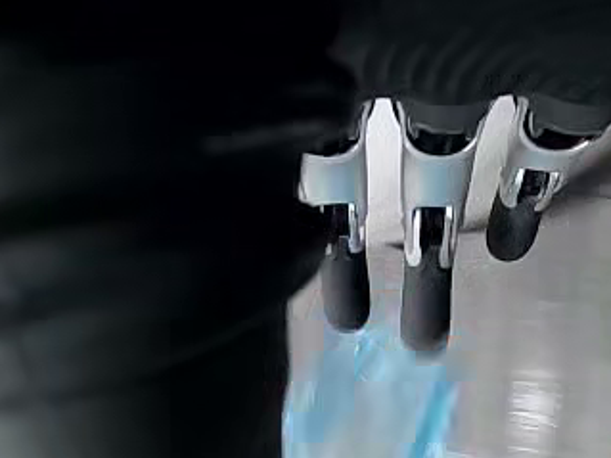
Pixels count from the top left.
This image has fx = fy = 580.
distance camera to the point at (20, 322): 52 mm.
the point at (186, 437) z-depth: 59 mm.
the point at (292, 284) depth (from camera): 63 mm.
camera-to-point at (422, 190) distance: 136 mm.
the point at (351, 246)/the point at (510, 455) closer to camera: The point at (351, 246).
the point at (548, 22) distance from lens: 68 mm.
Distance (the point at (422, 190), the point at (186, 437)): 92 mm.
